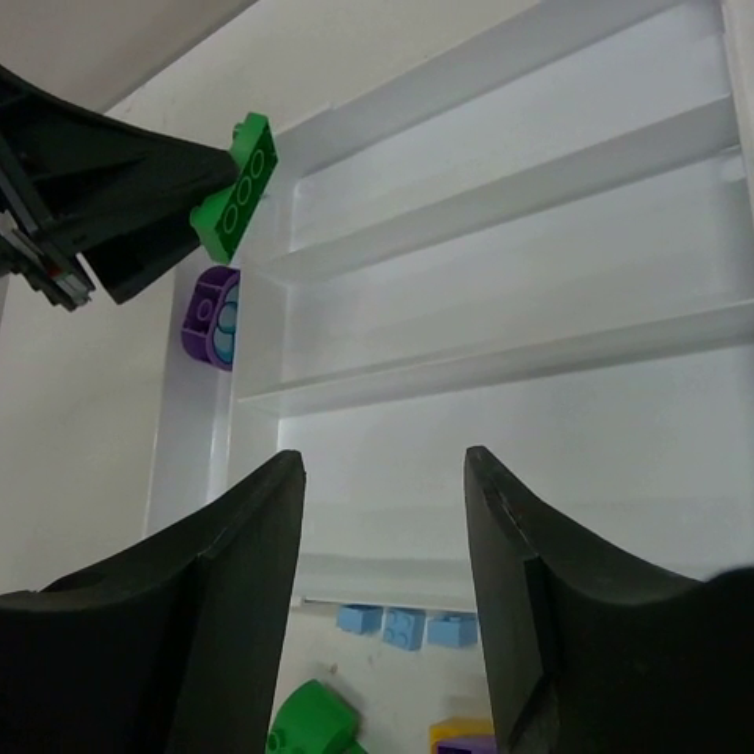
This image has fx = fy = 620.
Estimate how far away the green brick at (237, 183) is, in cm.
28.6
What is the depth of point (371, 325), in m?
0.341
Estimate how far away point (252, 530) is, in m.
0.102
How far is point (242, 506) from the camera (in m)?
0.105
